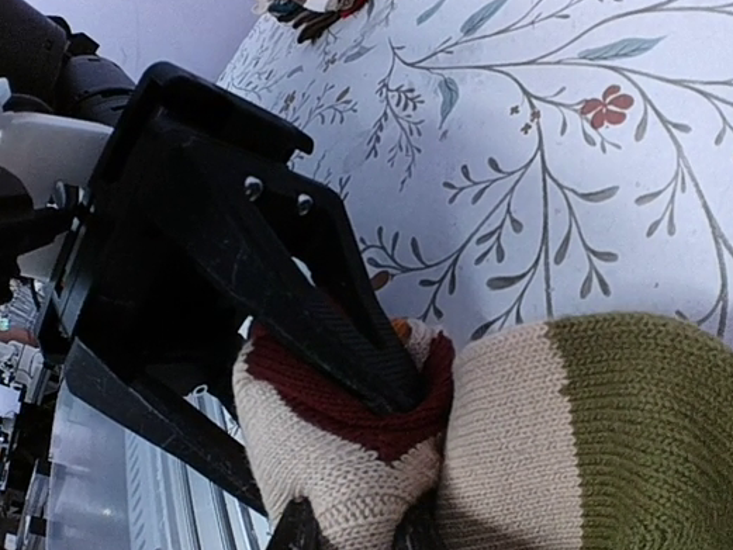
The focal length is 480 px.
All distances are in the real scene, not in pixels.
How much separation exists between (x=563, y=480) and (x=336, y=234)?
0.086 metres

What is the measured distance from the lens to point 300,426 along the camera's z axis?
0.302ft

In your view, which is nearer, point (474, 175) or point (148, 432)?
point (148, 432)

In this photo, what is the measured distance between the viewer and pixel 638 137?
0.341 ft

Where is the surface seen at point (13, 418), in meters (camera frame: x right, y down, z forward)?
(-2.587, 1.067, 2.761)

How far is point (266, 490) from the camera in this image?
0.093 metres

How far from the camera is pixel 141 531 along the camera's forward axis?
0.765 ft

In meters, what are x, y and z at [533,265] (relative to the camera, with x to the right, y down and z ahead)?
(0.042, -0.002, 0.116)

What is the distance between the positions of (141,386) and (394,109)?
0.151 metres

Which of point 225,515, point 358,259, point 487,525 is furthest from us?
point 225,515

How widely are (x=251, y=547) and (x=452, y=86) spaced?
0.191 metres

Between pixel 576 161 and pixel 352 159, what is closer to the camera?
pixel 576 161

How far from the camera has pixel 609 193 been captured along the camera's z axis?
0.347 feet

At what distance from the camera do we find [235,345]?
6.00 inches

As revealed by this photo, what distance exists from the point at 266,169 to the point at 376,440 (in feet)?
0.231

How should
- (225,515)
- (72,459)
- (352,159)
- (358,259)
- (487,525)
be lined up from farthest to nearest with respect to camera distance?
(72,459)
(352,159)
(225,515)
(358,259)
(487,525)

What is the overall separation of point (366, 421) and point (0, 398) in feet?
13.464

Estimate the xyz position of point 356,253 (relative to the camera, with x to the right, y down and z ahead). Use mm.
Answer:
(-3, -6, 131)

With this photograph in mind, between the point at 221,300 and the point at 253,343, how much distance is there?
53mm

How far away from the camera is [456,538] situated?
83mm

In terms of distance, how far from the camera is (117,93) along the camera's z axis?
0.154 m

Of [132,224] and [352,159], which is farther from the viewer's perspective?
[352,159]

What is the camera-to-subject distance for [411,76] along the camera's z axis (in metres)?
0.199
